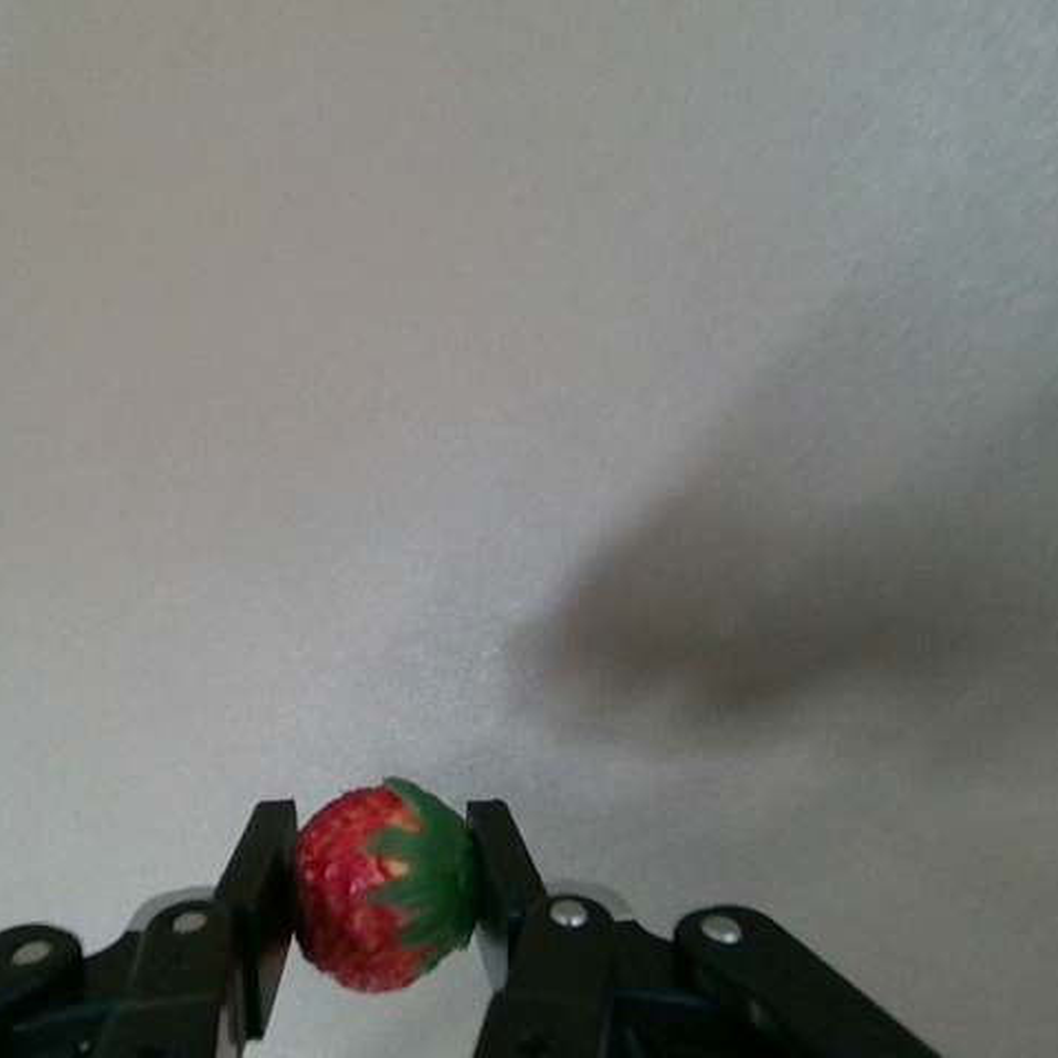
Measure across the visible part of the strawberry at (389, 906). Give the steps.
Physical size ≈ 3.1 cm
Opposite edges: (379, 786), (397, 988)
Size in pixels = √((397 − 379)² + (988 − 786)²) = 203 px
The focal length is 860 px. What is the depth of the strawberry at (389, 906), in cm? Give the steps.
Depth = focal length × physical size / size in pixels = 860 × 3.1 / 203 = 13.1 cm
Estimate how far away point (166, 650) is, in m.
0.245
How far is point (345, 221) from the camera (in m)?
0.199
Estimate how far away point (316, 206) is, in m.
0.202
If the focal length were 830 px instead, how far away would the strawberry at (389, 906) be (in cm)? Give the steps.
Depth = focal length × physical size / size in pixels = 830 × 3.1 / 203 = 12.7 cm
